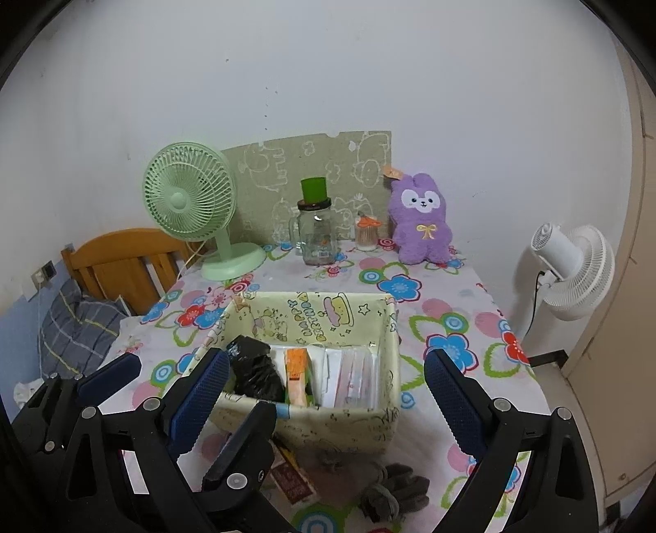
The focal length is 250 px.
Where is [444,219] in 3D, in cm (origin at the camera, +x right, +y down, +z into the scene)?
(26.4, -13.7, 50.9)

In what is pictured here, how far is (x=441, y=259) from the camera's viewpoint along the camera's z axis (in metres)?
0.505

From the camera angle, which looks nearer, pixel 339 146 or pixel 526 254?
pixel 339 146

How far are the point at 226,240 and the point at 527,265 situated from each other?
91.6cm

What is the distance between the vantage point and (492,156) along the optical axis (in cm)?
49.9

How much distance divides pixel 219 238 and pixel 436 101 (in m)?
0.622

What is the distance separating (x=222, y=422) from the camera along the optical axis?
20.9 cm

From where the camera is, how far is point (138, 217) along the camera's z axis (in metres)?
0.664

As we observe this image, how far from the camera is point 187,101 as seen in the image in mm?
476

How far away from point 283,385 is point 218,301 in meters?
0.283

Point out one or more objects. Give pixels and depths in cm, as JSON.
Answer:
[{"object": "orange-green pack", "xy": [297, 373], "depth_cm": 22.4}, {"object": "crumpled black bag", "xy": [256, 369], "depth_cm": 25.1}, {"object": "purple plush bunny", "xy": [422, 226], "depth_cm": 49.5}, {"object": "yellow cartoon-print fabric basket", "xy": [340, 427], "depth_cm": 17.3}, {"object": "small red box", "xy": [293, 480], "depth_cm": 15.5}]

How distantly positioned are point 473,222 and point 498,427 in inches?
27.10

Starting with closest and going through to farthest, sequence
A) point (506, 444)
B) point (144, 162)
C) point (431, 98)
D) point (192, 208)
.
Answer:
point (506, 444)
point (192, 208)
point (431, 98)
point (144, 162)

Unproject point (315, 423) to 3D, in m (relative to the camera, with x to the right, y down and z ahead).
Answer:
(-0.008, 0.111, 0.175)

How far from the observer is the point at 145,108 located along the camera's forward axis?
0.470 m

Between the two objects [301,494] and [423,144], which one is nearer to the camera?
[301,494]

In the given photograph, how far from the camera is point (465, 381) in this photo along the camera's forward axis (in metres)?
0.079

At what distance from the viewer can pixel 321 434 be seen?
0.188 m
